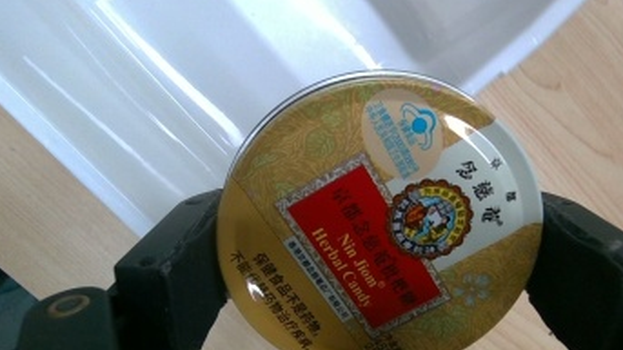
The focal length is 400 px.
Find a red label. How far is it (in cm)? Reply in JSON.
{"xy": [340, 214], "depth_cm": 7.9}
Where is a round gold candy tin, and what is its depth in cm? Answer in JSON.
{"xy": [380, 211], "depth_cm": 7.9}
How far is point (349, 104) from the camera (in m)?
0.07
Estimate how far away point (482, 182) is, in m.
0.08
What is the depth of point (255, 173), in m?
0.08
